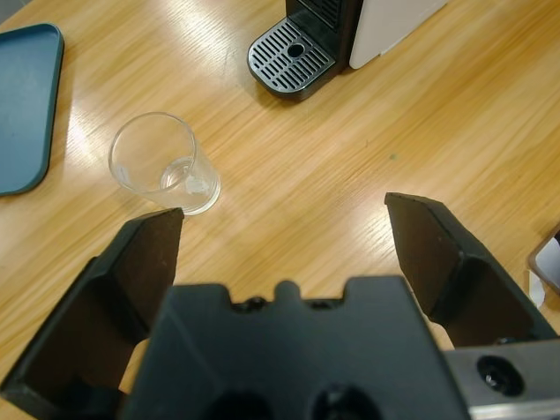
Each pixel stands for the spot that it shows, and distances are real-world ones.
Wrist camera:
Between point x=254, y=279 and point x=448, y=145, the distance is 258mm.
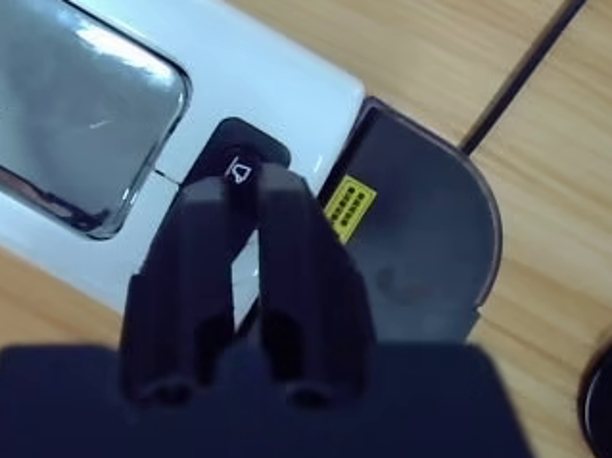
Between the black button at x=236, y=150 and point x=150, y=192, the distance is 24mm.
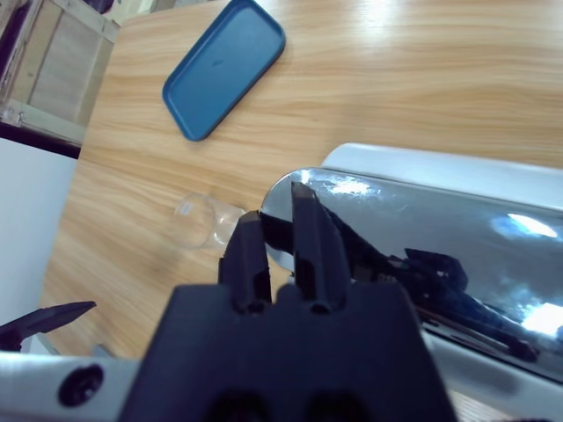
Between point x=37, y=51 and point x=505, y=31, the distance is 1329mm.
